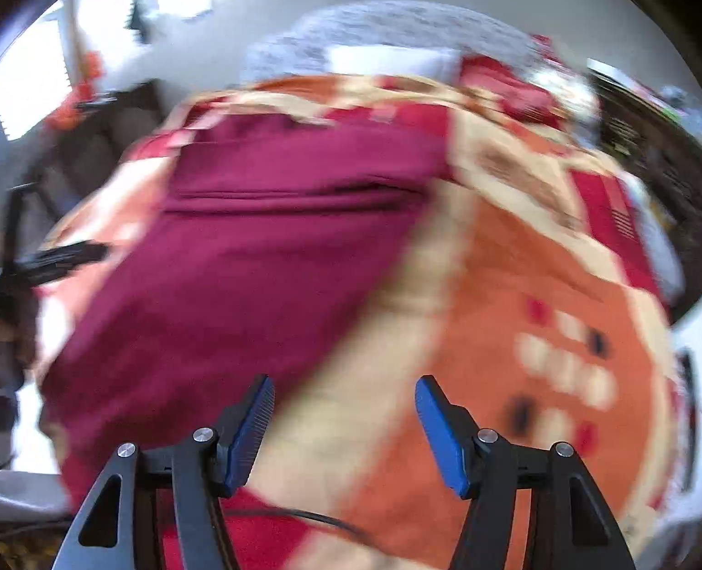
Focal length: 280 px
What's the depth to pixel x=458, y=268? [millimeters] I'd estimate 233 mm.
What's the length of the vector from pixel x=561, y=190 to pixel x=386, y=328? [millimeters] Approximately 401 mm.
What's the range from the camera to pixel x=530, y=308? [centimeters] 21.5 cm from the camera.
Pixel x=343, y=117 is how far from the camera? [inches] Depth: 18.0 in.
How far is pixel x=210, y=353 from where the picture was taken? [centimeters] Looks like 19.4 cm.
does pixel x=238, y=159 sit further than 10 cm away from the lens yes
